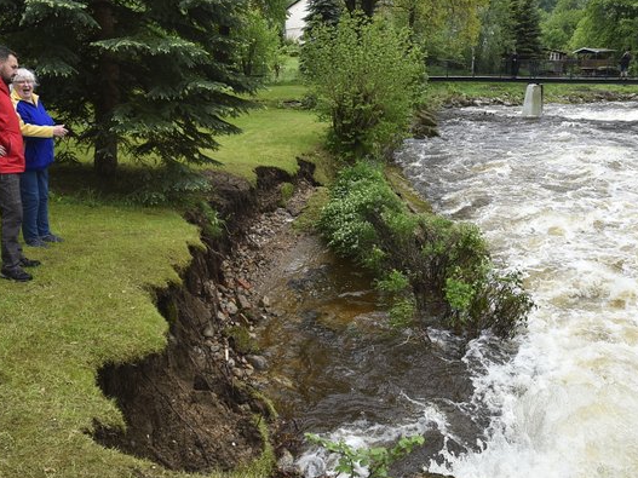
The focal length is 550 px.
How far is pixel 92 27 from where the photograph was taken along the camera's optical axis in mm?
7813

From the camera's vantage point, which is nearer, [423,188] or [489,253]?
[489,253]

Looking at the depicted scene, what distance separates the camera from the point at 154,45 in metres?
6.91

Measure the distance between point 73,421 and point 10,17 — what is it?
6.55m

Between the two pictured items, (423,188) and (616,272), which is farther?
(423,188)

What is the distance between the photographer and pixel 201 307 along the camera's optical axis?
6.55 metres

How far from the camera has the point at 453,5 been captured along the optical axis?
78.2 feet

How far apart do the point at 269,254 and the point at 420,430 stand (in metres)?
4.68

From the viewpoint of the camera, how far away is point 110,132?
301 inches

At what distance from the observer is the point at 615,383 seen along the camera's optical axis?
19.3 feet

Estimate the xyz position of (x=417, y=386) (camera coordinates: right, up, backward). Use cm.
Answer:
(103, -158, -595)

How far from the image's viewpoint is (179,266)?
6438mm

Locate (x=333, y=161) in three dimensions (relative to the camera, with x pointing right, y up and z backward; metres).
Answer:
(0.33, 1.96, -14.07)

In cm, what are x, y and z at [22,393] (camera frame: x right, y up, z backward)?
(-205, -107, -368)

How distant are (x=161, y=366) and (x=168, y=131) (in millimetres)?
4110

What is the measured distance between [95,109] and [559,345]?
285 inches

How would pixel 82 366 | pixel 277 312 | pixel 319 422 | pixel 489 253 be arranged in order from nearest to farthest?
pixel 82 366
pixel 319 422
pixel 277 312
pixel 489 253

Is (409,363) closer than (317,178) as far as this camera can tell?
Yes

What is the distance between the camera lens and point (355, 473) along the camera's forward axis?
3.30m

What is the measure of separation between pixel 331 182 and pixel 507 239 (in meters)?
4.43

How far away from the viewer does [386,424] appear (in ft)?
17.5

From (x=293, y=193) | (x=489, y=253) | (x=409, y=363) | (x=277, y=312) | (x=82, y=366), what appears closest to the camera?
(x=82, y=366)

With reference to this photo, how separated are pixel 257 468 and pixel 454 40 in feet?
134
